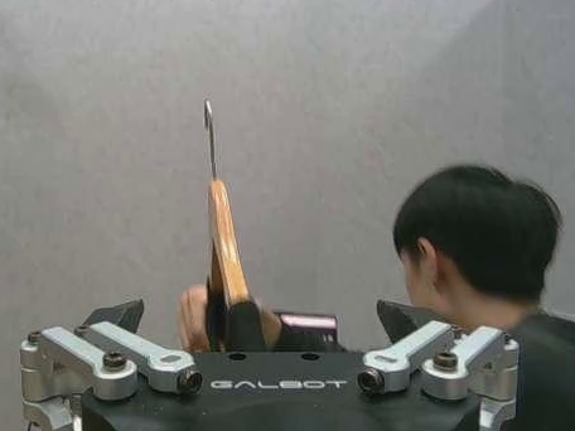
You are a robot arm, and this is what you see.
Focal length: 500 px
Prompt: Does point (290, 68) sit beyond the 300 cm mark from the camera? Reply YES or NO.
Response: NO.

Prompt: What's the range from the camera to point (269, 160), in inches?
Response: 64.2 in.

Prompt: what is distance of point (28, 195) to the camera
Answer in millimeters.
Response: 1477 mm.

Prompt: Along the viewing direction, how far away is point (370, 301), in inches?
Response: 64.9 in.

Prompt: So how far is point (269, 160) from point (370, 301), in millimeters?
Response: 566 mm.

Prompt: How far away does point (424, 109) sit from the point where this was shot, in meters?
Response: 1.750 m.

